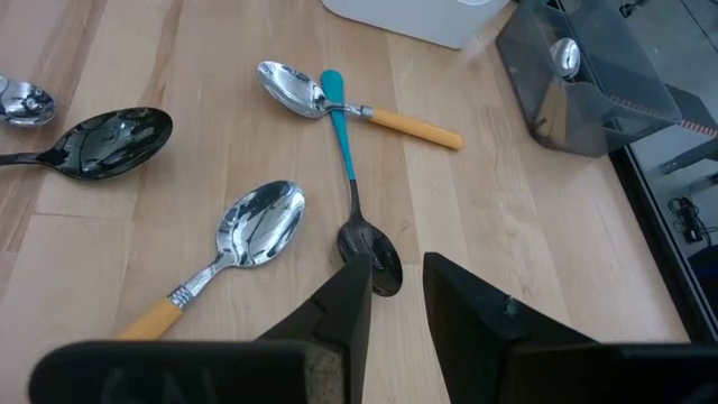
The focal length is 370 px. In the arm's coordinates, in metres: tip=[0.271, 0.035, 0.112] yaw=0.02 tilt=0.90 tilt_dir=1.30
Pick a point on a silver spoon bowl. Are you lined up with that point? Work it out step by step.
Silver spoon bowl: pixel (26, 101)
Where the gripper would land, going straight down: (304, 331)
Gap right in the picture ≈ -0.170 m
Gap up in the picture ≈ 0.108 m
Picture right, in the arm's axes = (cos(yaw), sin(yaw)) = (cos(0.02), sin(0.02)) = (1.000, 0.020)
Picture up, in the arm's axes = (-sin(yaw), cos(yaw)) = (-0.020, 1.000)
Move = gap right · picture right + gap up · picture up = -0.170 · (1.000, 0.020) + 0.108 · (-0.020, 1.000) = (-0.172, 0.105) m
Goal = tip + move = (0.271, 0.035) + (-0.172, 0.105) = (0.099, 0.140) m
Distance to move = √((-0.172)² + 0.105²) = 0.202 m
Lined up (within 0.02 m)? 0.202 ≥ 0.02, so no
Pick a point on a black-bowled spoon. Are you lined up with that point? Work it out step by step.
Black-bowled spoon: pixel (108, 145)
Where the gripper would land, going straight down: (304, 331)
Gap right in the picture ≈ -0.123 m
Gap up in the picture ≈ 0.086 m
Picture right, in the arm's axes = (cos(yaw), sin(yaw)) = (cos(0.02), sin(0.02)) = (1.000, 0.020)
Picture up, in the arm's axes = (-sin(yaw), cos(yaw)) = (-0.020, 1.000)
Move = gap right · picture right + gap up · picture up = -0.123 · (1.000, 0.020) + 0.086 · (-0.020, 1.000) = (-0.125, 0.084) m
Goal = tip + move = (0.271, 0.035) + (-0.125, 0.084) = (0.146, 0.119) m
Distance to move = √((-0.125)² + 0.084²) = 0.151 m
Lined up (within 0.02 m)? 0.151 ≥ 0.02, so no
